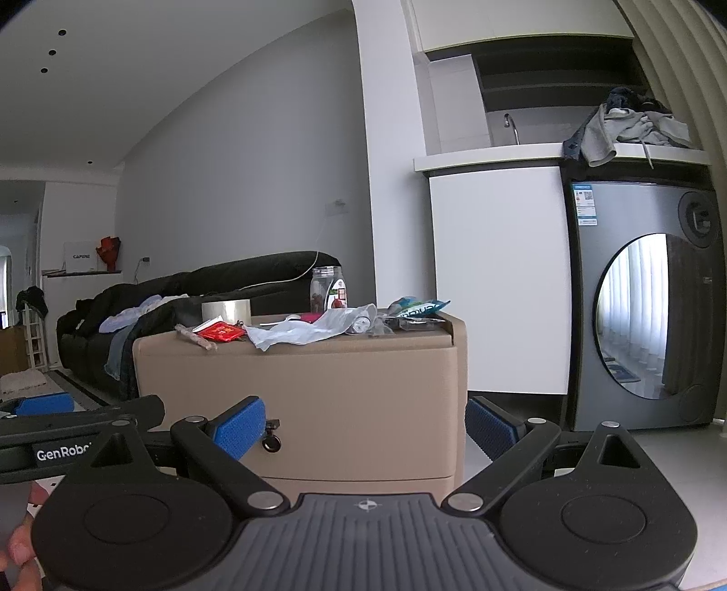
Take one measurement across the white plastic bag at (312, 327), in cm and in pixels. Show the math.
Real size ≈ 15.1 cm
Opposite edges: (251, 340), (376, 314)
Size in pixels = √((376 − 251)² + (340 − 314)²) = 128 px
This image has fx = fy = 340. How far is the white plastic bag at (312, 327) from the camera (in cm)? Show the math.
Depth = focal length × real size / size in pixels = 340 × 15.1 / 128 = 40.1 cm
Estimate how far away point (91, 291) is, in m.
3.02
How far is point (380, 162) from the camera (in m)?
1.22
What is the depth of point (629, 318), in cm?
75.2
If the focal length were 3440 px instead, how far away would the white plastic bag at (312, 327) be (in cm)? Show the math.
Depth = focal length × real size / size in pixels = 3440 × 15.1 / 128 = 405.8 cm
